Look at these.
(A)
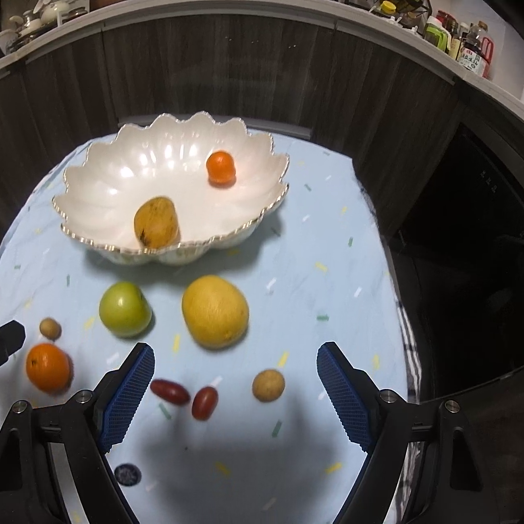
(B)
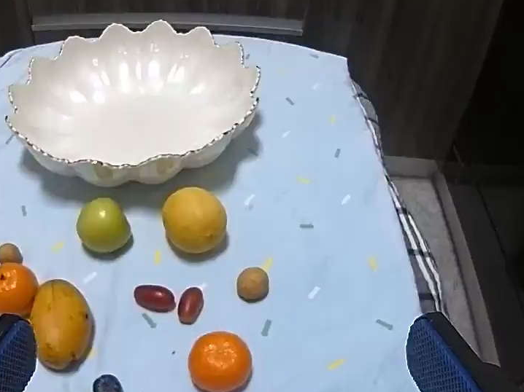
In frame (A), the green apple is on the left.
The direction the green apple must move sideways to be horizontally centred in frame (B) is right.
